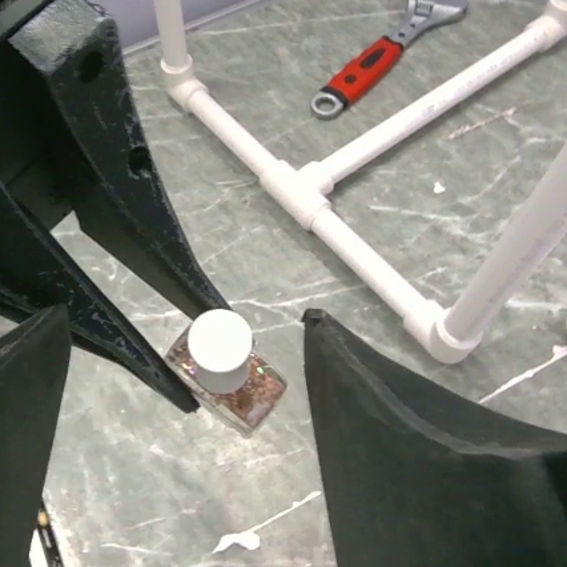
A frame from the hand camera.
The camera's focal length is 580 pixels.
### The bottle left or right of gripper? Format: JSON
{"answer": "right"}

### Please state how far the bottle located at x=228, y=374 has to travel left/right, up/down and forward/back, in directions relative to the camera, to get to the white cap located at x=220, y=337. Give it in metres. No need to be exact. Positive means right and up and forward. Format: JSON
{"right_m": 0.00, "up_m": 0.01, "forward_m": 0.00}

